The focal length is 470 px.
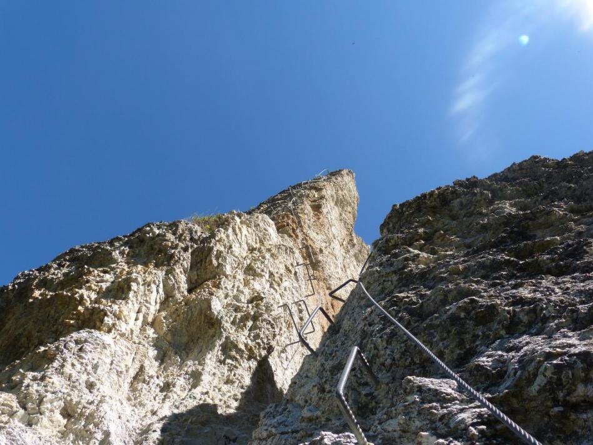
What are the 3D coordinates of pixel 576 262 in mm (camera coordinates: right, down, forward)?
(2759, 392, 4670)

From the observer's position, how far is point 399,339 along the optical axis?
469 centimetres

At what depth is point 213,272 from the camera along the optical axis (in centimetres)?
1095

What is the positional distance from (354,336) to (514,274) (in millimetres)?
1871

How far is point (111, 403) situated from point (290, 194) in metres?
12.4

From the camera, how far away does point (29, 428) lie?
5947 mm

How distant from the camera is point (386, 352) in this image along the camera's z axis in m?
4.66

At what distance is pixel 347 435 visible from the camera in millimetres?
3392

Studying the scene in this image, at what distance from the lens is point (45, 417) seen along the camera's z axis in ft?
20.2

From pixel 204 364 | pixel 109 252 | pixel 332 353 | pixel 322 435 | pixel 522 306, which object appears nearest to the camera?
pixel 322 435

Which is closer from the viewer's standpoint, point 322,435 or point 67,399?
point 322,435

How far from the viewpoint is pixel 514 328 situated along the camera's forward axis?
4.04 meters

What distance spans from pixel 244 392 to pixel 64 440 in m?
2.92

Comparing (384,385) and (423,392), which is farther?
(384,385)

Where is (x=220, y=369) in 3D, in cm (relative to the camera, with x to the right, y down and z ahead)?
(-135, 261, 841)

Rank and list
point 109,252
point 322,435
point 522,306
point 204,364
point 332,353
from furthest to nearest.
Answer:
point 109,252 → point 204,364 → point 332,353 → point 522,306 → point 322,435

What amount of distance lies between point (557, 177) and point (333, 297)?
384 centimetres

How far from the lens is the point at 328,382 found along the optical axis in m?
4.92

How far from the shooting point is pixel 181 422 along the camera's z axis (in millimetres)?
7075

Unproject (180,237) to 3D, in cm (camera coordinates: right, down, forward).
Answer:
(-283, 36, 1162)

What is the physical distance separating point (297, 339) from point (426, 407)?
6841mm

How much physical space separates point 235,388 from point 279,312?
2.27 metres

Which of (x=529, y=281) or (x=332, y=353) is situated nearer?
(x=529, y=281)
